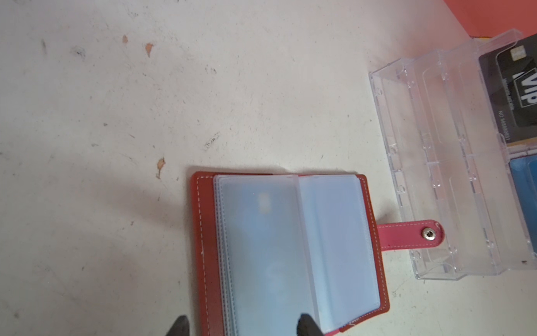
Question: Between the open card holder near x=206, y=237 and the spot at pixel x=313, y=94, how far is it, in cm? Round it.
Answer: 15 cm

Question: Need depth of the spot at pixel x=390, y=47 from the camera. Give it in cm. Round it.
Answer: 34 cm

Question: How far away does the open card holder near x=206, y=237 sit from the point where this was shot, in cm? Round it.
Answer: 13 cm

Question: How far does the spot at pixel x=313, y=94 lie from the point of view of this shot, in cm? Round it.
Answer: 23 cm

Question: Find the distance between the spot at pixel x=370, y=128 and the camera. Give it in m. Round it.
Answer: 0.27 m

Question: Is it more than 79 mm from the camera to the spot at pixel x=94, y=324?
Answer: yes

